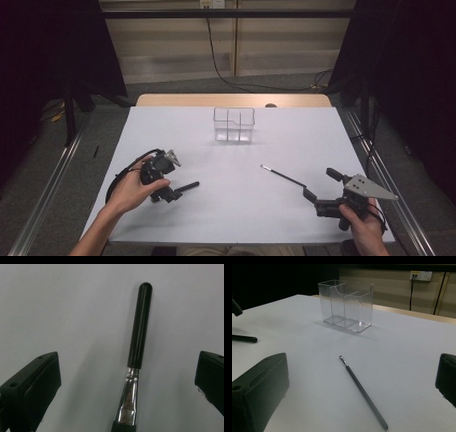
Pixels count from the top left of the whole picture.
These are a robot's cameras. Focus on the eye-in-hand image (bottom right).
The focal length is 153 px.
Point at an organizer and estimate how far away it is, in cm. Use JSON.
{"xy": [347, 306], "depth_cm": 34.1}
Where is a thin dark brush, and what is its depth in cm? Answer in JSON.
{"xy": [362, 391], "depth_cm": 20.8}
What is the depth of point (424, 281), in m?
1.284
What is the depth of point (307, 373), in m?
0.248
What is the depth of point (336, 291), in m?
0.341
